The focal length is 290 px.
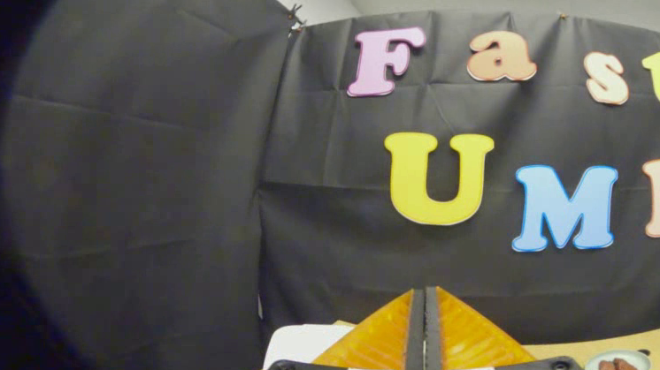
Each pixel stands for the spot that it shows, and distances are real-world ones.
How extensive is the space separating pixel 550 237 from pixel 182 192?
120.6 centimetres

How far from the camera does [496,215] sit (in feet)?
2.466

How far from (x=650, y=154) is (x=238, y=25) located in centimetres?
166.6

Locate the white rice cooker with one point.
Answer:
[303, 343]

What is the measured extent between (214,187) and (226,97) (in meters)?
0.379

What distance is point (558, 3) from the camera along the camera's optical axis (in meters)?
1.405

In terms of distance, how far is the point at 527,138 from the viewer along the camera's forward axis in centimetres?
71.7

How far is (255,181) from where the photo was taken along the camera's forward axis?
115.5cm

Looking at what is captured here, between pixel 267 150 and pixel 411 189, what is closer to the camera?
pixel 411 189

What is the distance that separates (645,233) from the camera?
0.462 m

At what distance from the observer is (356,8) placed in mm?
2613

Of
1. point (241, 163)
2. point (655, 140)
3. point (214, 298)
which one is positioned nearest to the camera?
point (655, 140)

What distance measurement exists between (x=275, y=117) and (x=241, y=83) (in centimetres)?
22.7

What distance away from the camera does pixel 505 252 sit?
0.731m

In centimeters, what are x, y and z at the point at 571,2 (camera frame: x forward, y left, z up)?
(129.6, -197.6, 191.6)

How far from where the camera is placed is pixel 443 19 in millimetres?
930

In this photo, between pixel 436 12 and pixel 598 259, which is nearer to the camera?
pixel 598 259

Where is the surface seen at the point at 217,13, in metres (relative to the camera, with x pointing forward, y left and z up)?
(0.851, 0.511, 0.707)
